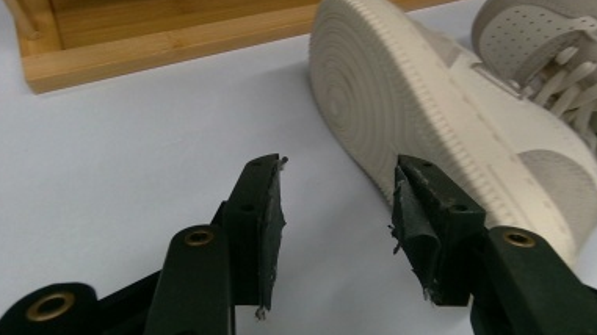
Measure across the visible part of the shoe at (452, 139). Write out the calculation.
True span: about 14.9 cm
Endpoints: (311, 54), (594, 225)
Span in the image = sqrt((594 - 311)^2 + (225 - 54)^2) = 331 px
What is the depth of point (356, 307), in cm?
14.3
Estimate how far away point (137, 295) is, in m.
0.066
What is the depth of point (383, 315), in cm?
14.3
